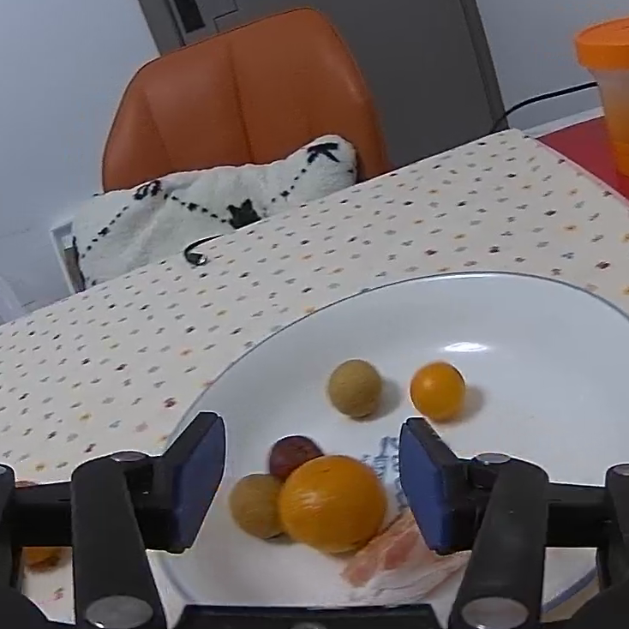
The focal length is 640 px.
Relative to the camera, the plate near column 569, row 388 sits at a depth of 252 millimetres.
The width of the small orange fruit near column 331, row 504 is 39 millimetres.
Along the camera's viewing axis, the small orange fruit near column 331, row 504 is 220 millimetres out.
